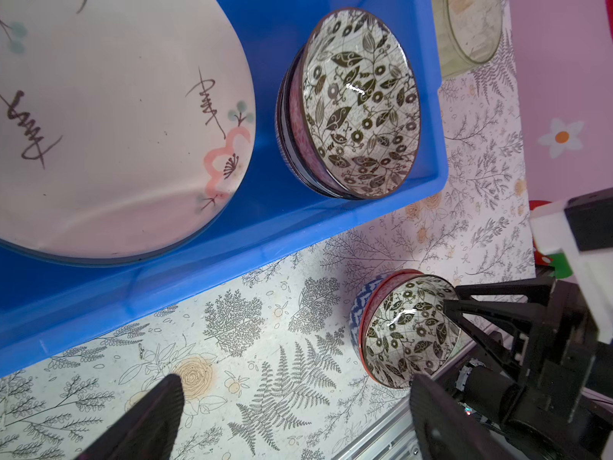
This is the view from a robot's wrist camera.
Depth reading at pixel [280, 251]?
Depth: 0.163 m.
What's the 3D distance the cream plate seen at [100, 139] to pixel [64, 389]?
Just about 0.183 m.
Give me the direct distance from pixel [411, 72] to pixel [430, 305].
I'd say 0.222 m.
From the camera, how far is the cream plate seen at [100, 139]?
0.172 m from the camera.
Which one is more distant from the lens: pixel [411, 72] or pixel [430, 305]?
Pixel [430, 305], by depth.
So how far away from us is pixel [505, 114] in this picture?
0.441 m, roughly.
From the camera's viewpoint, is pixel [64, 389] closer in than pixel [81, 201]? Return a boolean.
False
